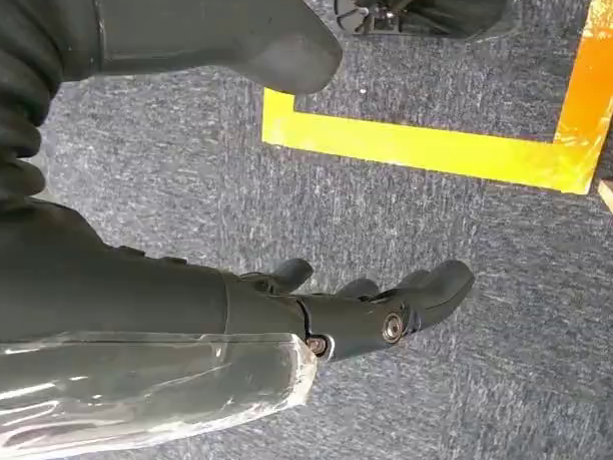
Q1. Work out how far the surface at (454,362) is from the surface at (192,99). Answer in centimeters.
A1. 71.1 cm.

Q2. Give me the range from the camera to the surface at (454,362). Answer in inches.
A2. 28.9 in.

